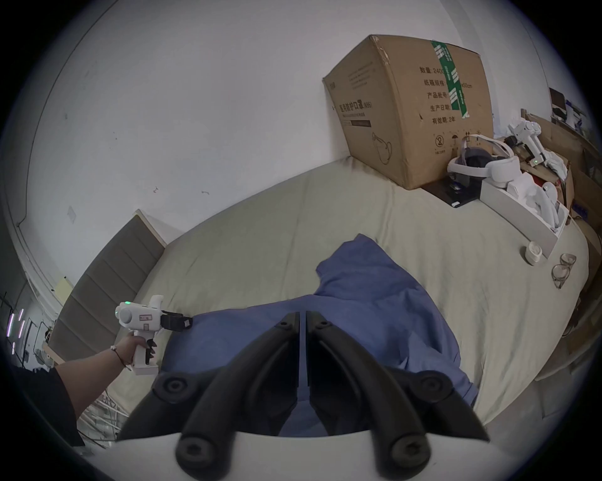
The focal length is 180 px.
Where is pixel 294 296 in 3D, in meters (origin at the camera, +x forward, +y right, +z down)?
(0.365, -0.014, 0.118)

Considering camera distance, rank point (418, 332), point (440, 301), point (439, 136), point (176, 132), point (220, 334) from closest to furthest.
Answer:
point (418, 332)
point (440, 301)
point (220, 334)
point (439, 136)
point (176, 132)

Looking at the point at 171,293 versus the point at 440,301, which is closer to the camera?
the point at 440,301

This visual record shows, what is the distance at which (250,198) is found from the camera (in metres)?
1.034

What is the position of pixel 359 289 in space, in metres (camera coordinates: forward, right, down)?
(0.308, 0.108, 0.089)

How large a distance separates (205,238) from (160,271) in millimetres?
367

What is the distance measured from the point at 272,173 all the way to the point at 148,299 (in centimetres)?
97.8

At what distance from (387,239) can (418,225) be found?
3.69 inches

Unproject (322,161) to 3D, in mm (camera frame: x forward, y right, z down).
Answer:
(1004, 132, -478)

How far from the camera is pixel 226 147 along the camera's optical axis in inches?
34.97

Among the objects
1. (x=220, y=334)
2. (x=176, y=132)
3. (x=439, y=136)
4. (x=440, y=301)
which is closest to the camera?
(x=440, y=301)

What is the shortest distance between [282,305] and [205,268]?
41.5 centimetres

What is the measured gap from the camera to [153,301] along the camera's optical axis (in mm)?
355

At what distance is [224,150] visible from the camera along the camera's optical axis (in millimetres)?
894

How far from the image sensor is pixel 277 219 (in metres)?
0.667

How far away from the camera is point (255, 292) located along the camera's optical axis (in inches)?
16.28

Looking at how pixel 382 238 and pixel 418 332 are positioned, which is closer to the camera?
pixel 418 332

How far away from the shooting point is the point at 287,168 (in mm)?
1007

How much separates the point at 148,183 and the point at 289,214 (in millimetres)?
1094

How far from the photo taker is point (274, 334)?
3.24 inches

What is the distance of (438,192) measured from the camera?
435 millimetres

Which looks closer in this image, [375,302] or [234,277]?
[375,302]

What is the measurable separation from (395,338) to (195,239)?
1034 mm
